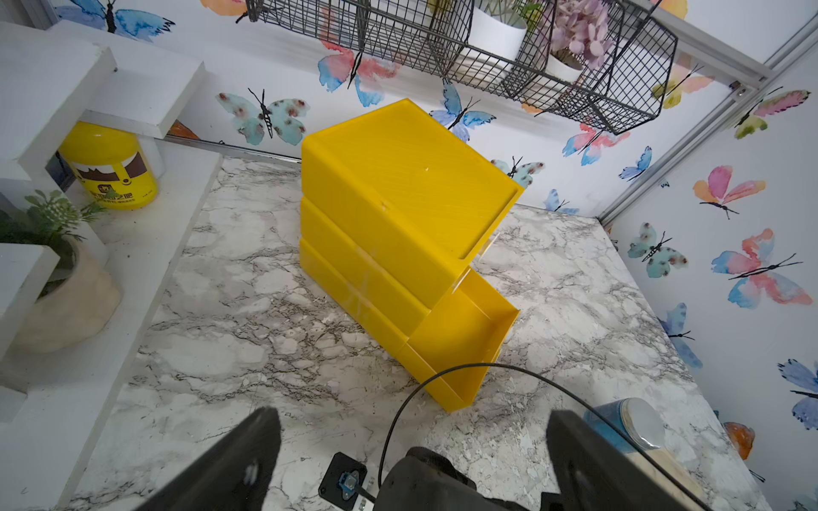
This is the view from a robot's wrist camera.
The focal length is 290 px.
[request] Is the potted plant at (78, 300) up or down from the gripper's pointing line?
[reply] For pointing at the potted plant at (78, 300), the required vertical shift in the gripper frame is down.
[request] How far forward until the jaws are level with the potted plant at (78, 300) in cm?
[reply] The forward distance from the fingertips along the approach axis to the potted plant at (78, 300) is 17.5 centimetres.
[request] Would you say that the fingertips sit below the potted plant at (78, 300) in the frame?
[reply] Yes.
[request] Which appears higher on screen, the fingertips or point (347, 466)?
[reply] In the 2D image, the fingertips appear higher than point (347, 466).
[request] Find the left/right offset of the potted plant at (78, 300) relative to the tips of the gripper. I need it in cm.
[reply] The off-center distance of the potted plant at (78, 300) from the gripper centerline is 33.3 centimetres to the left.
